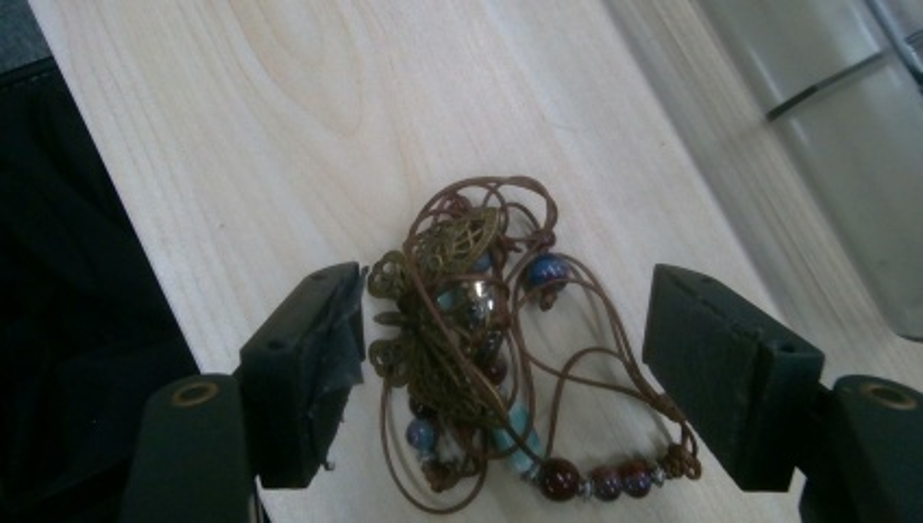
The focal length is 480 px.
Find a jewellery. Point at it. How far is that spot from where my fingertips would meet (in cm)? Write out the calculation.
Where the fingertips would meet: at (498, 288), depth ≈ 11.2 cm
Jewellery: at (475, 266), depth ≈ 10.7 cm
Ahead = object depth − fingertip depth = 10.7 − 11.2 = -0.5 cm
Right of the fingertips ≈ -0.5 cm
Down from the fingertips ≈ -0.5 cm
Straight-line distance = √(ahead² + right² + down²) = √((-0.5)² + (-0.5)² + (-0.5)²) = 0.9 cm
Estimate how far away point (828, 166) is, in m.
0.124
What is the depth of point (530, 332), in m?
0.121
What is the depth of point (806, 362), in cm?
6.1
